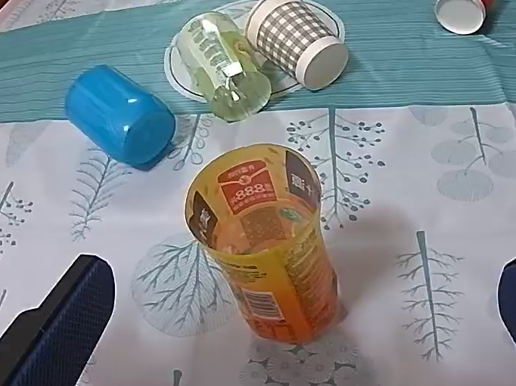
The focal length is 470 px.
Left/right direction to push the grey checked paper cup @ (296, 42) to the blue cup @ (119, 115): left.
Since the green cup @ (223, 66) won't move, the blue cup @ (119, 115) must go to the right in the image to meet it.
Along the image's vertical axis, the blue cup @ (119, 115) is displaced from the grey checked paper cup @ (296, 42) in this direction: down.
